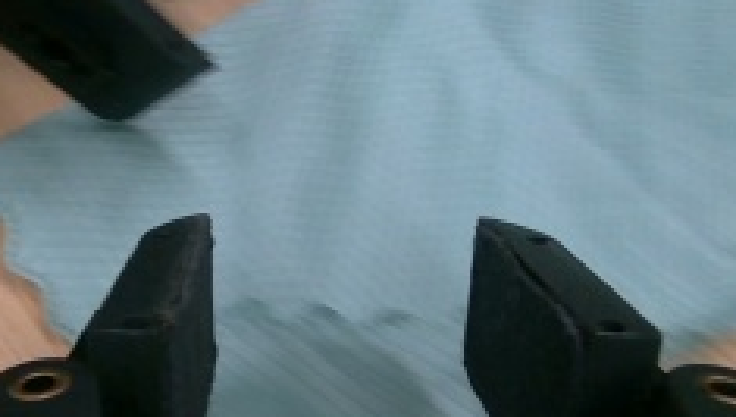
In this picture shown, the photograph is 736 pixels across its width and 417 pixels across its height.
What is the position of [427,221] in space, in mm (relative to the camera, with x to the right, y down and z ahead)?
(12, 3, 148)

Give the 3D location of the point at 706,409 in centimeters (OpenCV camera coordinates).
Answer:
(3.1, 1.9, 6.6)

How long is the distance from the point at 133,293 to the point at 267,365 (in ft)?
0.179

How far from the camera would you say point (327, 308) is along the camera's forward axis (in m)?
0.133

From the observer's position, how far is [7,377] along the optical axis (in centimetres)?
6.3

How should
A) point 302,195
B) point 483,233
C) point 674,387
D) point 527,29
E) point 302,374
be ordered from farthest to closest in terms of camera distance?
point 527,29, point 302,195, point 302,374, point 483,233, point 674,387

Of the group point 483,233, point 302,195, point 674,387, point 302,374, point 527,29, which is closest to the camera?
point 674,387

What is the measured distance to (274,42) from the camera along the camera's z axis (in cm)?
16.8

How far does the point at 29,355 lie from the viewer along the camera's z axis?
117 millimetres

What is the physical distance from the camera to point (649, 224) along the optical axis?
0.519 ft

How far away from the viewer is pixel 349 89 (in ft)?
0.537

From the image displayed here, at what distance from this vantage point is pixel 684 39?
0.643 feet

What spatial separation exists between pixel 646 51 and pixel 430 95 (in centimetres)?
6.4

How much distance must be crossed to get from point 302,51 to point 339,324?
71 millimetres

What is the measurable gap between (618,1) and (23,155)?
0.527ft

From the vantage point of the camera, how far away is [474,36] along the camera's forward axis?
182 mm

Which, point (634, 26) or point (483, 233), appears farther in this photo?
point (634, 26)

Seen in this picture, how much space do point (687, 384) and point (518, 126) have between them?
0.104 metres

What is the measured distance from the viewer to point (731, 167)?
0.565 ft

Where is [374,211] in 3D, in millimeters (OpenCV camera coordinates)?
(1, 1, 147)

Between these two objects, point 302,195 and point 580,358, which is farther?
point 302,195

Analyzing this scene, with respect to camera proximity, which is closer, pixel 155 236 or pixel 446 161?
pixel 155 236
